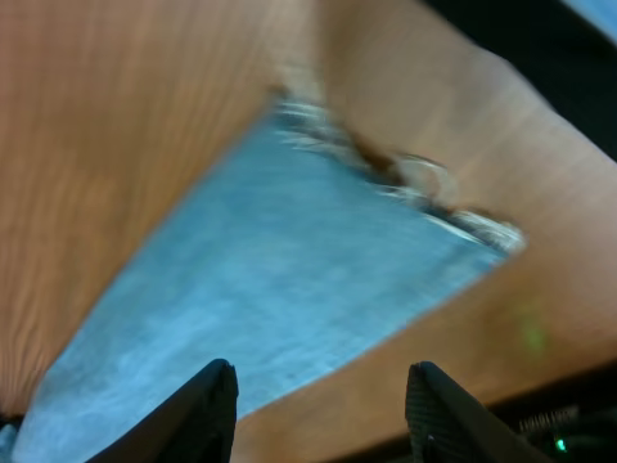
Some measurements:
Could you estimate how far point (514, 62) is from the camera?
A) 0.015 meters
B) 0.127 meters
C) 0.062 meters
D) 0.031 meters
B) 0.127 meters
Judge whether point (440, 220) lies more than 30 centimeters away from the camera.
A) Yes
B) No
B) No
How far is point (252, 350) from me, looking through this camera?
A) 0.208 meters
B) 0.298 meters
B) 0.298 meters
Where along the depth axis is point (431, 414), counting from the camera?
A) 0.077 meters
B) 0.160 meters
A) 0.077 meters
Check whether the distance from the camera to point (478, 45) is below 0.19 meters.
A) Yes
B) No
A) Yes
